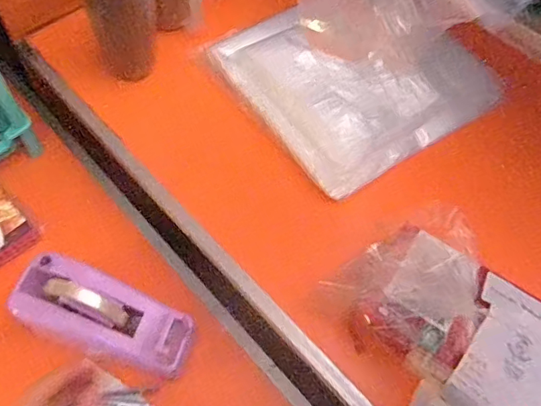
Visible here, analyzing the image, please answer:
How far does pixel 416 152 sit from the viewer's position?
61.2cm

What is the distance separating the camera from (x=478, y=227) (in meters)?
0.554

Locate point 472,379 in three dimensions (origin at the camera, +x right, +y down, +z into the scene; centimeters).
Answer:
(17.0, 14.9, 42.7)

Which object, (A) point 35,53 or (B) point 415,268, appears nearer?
(B) point 415,268

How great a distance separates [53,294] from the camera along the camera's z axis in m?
0.476

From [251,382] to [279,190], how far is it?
22.9cm

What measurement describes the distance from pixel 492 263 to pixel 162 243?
393mm

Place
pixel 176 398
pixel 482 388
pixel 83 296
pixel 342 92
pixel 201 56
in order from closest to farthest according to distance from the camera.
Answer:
pixel 482 388, pixel 83 296, pixel 176 398, pixel 342 92, pixel 201 56

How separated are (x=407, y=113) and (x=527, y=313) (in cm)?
26.7

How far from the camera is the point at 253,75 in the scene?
2.058 ft

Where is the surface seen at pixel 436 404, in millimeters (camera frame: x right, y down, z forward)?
(141, 173, 432)

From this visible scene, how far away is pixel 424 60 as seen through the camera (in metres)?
0.636

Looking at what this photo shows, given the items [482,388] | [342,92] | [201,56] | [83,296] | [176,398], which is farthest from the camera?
[201,56]

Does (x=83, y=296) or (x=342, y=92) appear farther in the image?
(x=342, y=92)

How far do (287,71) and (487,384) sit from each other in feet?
1.337

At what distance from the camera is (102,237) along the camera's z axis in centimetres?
73.9

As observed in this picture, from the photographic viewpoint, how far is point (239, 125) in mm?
640

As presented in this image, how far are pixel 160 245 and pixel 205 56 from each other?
27.8 centimetres

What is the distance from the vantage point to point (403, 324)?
0.460 meters

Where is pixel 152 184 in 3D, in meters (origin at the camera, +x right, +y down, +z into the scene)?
(-0.143, -0.022, 0.568)

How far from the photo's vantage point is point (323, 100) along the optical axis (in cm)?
60.7

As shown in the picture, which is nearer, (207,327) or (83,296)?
(83,296)

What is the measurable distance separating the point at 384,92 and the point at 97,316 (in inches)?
16.66
